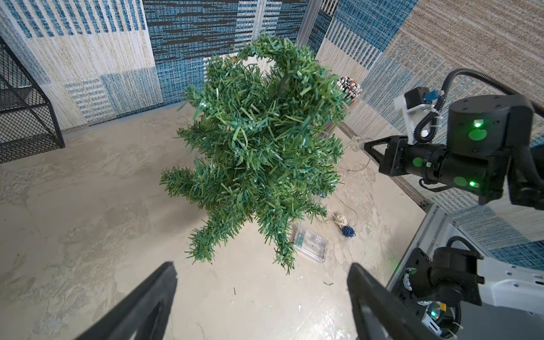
is the spot at (71, 302) nearer to camera compared to the spot at (178, 34)
A) Yes B) No
=> A)
is the spot at (292, 120) nearer to camera compared to the spot at (164, 187)
A) No B) Yes
=> B)
Distance from the spot at (164, 187) to the spot at (292, 120)?
A) 77.7 inches B) 26.1 inches C) 45.0 inches D) 15.1 inches
=> D)
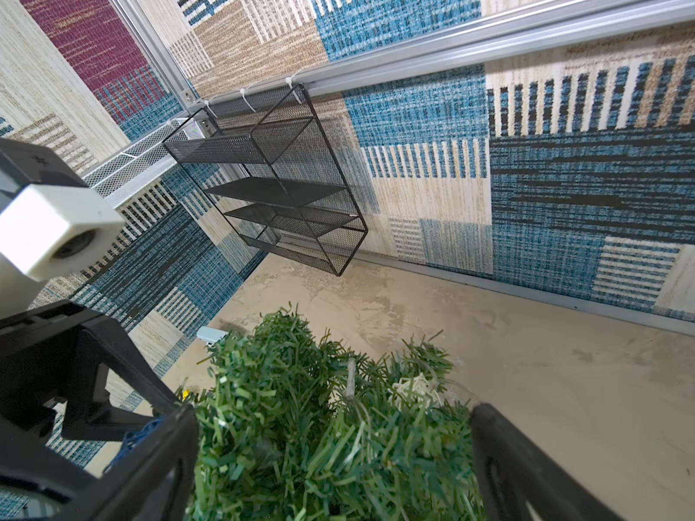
is the spot at (564, 370) nearer to camera compared to the spot at (436, 288)
A) No B) Yes
=> B)
is the spot at (360, 310) nearer to camera compared to the spot at (259, 41)
A) No B) Yes
=> A)
Distance from the spot at (259, 41) to the spot at (286, 262)?
A) 19.0 inches B) 34.0 inches
=> A)
